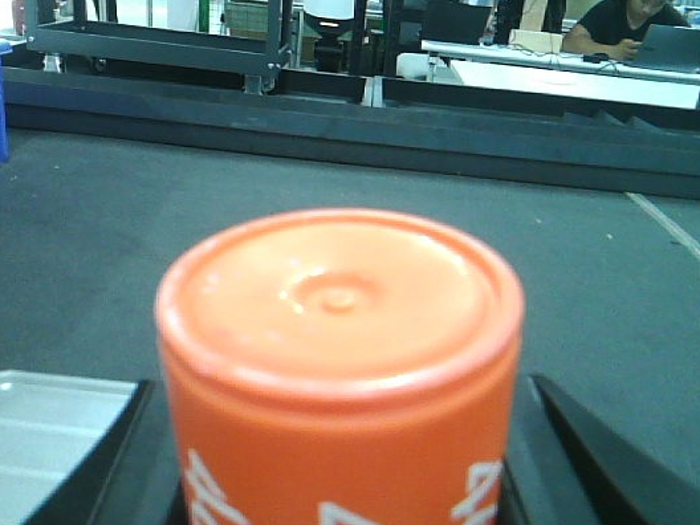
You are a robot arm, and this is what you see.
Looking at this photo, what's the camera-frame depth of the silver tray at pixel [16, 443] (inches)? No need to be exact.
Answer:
Somewhere near 18in.
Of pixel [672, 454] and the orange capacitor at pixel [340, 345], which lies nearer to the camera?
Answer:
Closer: the orange capacitor at pixel [340, 345]
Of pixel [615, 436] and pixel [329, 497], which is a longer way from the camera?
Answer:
My answer is pixel [615, 436].
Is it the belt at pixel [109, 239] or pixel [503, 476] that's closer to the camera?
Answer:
Pixel [503, 476] is nearer the lens.
